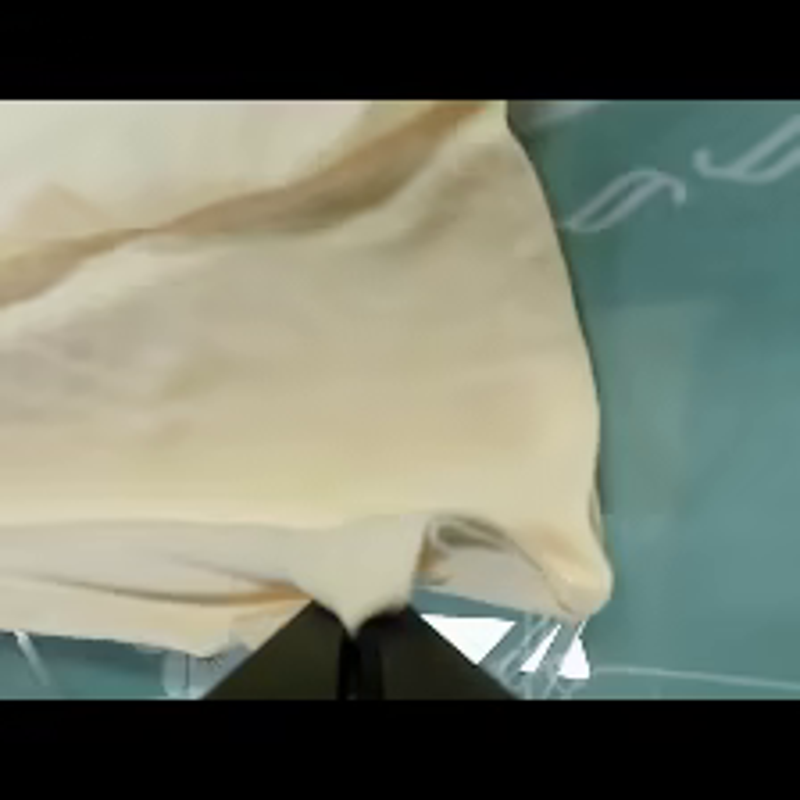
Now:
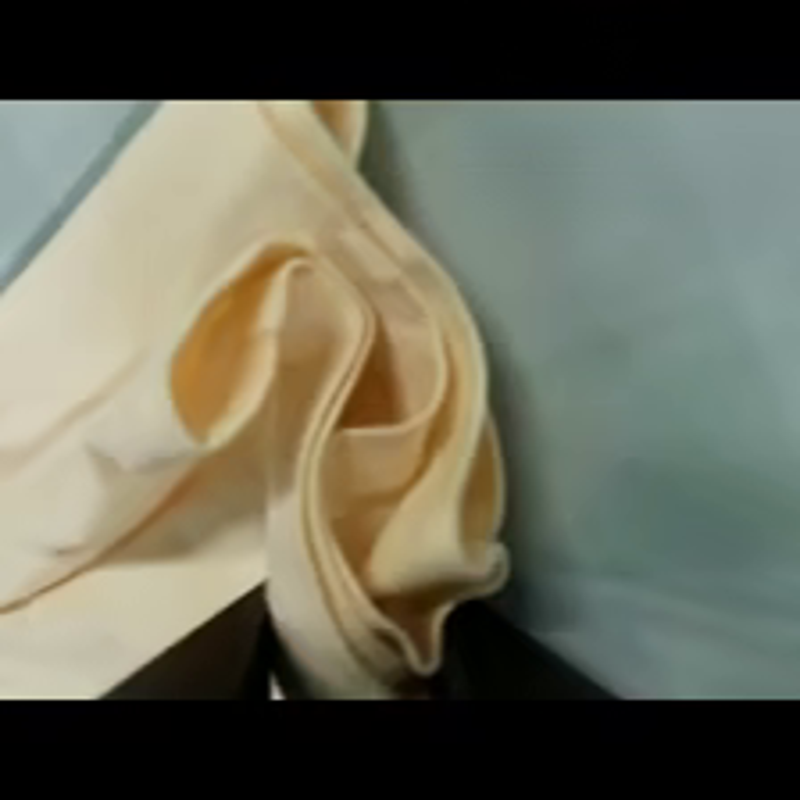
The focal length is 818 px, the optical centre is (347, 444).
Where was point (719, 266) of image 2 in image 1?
out of view
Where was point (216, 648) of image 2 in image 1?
on the gripper
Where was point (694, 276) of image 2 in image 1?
out of view
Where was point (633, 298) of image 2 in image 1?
out of view
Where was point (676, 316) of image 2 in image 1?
out of view
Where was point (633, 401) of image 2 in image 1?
out of view
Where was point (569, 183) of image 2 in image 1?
out of view
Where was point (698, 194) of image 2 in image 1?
out of view
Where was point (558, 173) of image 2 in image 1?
out of view
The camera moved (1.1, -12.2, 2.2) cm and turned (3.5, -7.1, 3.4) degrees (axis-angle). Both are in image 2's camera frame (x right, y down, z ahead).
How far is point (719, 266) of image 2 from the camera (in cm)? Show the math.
Same point in image 1: out of view, so can't triangulate
Estimated depth: about 11.8 cm
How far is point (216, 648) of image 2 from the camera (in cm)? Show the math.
Same point in image 1: it moves with the camera, so can't triangulate
Estimated depth: about 15.1 cm
